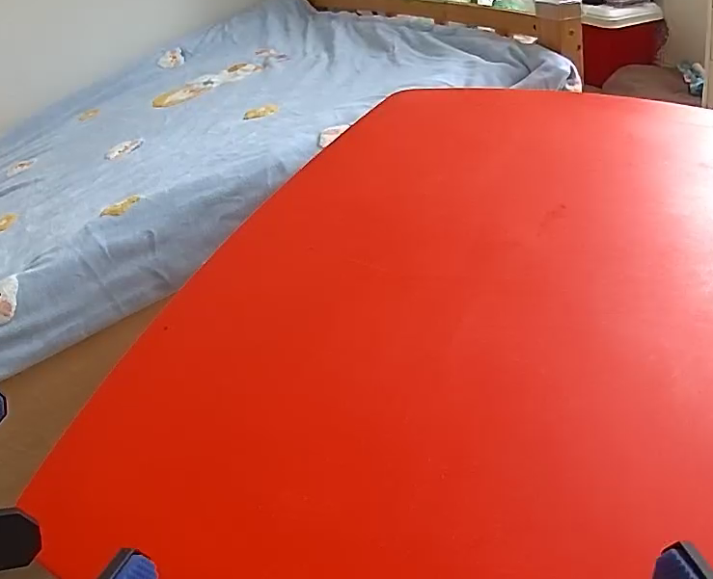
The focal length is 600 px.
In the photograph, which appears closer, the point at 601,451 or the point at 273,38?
the point at 601,451

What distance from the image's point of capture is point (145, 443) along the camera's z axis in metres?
0.371

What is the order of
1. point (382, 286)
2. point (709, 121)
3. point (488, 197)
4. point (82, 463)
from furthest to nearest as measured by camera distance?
point (709, 121)
point (488, 197)
point (382, 286)
point (82, 463)

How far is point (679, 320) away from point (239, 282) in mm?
346

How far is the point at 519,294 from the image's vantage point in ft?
1.360

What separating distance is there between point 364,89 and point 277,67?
37.0 centimetres

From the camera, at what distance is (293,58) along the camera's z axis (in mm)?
1360

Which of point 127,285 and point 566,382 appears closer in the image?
point 566,382

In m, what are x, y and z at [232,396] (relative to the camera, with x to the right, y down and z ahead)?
(-0.084, 0.070, 0.389)

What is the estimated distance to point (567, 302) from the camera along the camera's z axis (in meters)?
0.397

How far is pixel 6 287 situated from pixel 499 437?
26.69 inches

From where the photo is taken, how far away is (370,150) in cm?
65.9

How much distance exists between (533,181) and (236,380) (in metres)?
0.330

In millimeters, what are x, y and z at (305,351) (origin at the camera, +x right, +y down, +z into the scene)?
(-36, 42, 412)

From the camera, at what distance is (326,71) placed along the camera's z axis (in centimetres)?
120.2

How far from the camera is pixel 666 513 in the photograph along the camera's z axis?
0.836 ft

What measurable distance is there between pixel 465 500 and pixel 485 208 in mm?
296

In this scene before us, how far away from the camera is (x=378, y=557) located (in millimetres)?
274

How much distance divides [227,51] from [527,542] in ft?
5.211

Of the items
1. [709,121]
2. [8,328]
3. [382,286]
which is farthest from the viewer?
[8,328]

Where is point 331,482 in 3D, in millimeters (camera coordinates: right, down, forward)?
(-15, 106, 318)

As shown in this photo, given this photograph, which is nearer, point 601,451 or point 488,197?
point 601,451

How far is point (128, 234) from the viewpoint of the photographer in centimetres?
74.6
